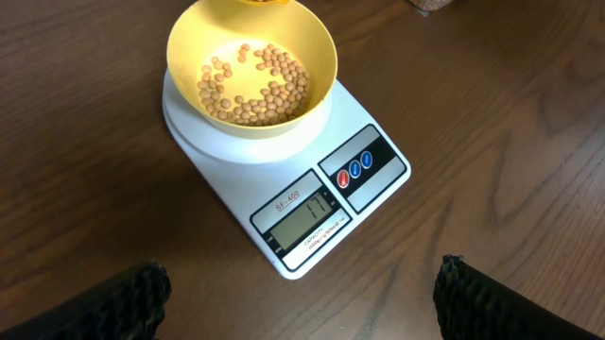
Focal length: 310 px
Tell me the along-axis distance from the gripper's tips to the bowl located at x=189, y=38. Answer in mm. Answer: 175 mm
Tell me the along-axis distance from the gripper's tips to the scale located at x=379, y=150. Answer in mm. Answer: 189 mm
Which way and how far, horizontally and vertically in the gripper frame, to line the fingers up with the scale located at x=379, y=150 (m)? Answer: right by 0.068 m, down by 0.035 m
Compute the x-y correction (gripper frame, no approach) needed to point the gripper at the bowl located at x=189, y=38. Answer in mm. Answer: left by 86 mm, up by 61 mm
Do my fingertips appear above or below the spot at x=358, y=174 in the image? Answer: below
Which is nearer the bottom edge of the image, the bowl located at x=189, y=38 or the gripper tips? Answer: the gripper tips
